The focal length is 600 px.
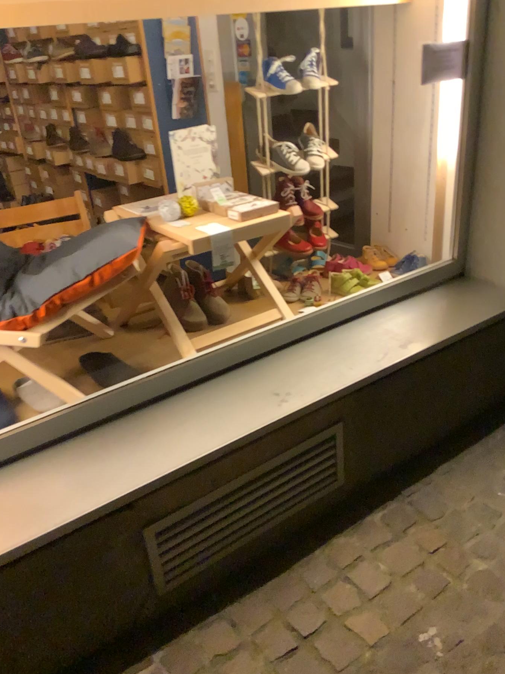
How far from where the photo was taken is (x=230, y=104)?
10.2 ft

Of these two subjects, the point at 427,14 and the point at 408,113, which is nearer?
the point at 427,14

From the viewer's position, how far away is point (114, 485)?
4.40ft

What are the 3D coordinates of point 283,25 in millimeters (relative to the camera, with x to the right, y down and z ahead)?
(143, -1417, 2689)

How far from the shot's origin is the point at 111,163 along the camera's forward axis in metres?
3.45

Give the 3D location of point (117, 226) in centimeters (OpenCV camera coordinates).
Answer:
(-38, -31, 166)

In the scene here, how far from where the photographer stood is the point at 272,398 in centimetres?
160

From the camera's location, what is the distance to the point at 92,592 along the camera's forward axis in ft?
4.54

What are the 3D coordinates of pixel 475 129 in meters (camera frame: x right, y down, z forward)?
(0.77, -0.71, 2.05)

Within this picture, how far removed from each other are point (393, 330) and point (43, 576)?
122 cm

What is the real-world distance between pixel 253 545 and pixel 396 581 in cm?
39

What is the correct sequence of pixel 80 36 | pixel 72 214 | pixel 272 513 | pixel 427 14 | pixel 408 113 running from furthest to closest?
1. pixel 80 36
2. pixel 72 214
3. pixel 408 113
4. pixel 427 14
5. pixel 272 513

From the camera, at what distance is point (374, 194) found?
2450 millimetres

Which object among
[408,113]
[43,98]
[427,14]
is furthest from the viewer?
[43,98]

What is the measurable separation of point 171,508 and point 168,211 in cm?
87

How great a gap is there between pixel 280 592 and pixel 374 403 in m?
0.58

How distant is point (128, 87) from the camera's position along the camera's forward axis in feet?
10.3

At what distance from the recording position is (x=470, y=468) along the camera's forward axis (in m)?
1.92

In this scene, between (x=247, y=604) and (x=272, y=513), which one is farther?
(x=272, y=513)

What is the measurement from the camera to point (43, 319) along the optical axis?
5.04 ft

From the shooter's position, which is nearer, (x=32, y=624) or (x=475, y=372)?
(x=32, y=624)

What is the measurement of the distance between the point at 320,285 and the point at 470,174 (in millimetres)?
656

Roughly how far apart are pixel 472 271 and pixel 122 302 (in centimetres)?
128
